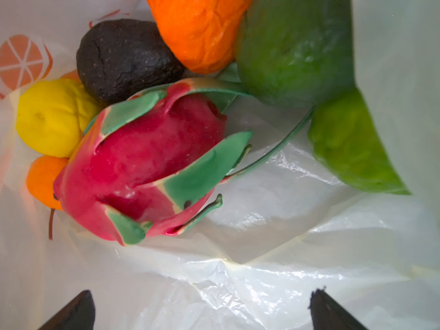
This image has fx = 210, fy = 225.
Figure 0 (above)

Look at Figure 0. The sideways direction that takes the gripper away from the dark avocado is right.
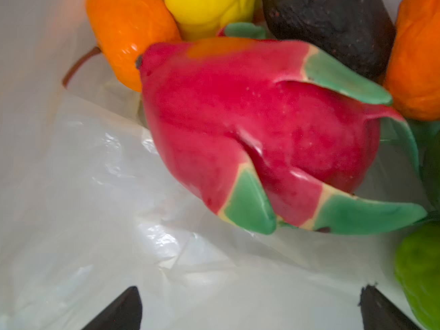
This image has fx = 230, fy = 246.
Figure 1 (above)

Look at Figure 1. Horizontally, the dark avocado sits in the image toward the right.
